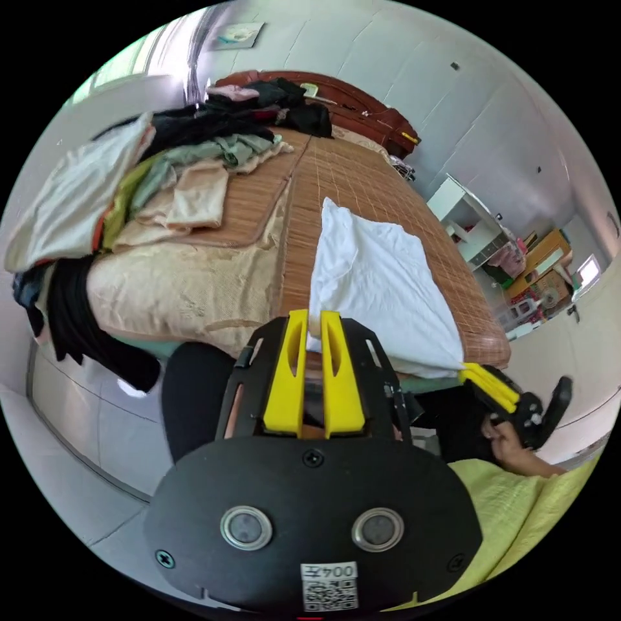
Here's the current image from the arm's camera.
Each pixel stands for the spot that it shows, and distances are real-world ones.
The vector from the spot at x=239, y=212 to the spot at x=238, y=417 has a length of 43.3 centimetres.
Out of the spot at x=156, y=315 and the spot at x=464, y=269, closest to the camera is the spot at x=156, y=315.
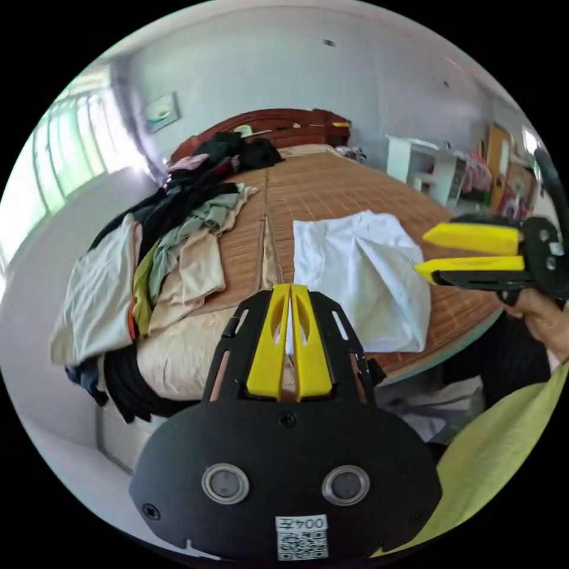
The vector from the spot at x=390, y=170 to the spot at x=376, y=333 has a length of 246.8 centimetres.
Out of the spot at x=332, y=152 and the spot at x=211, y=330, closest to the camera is the spot at x=211, y=330.
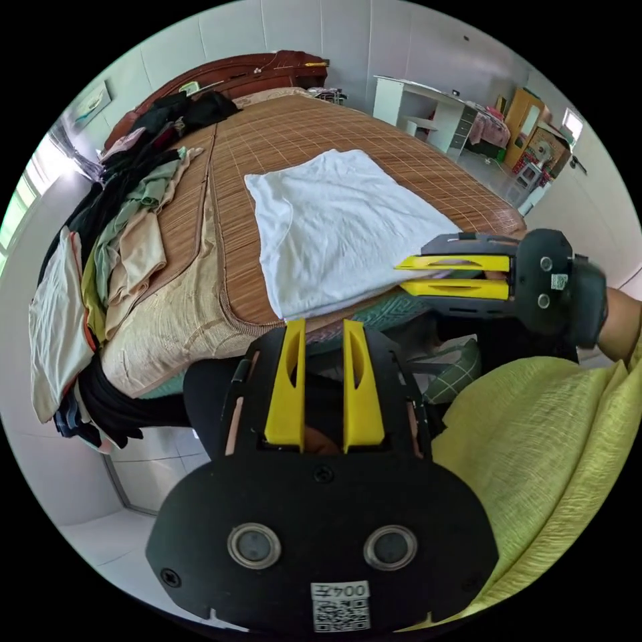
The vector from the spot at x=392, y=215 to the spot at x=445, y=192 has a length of 26.7 centimetres.
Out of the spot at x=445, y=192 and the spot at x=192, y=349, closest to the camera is the spot at x=192, y=349.
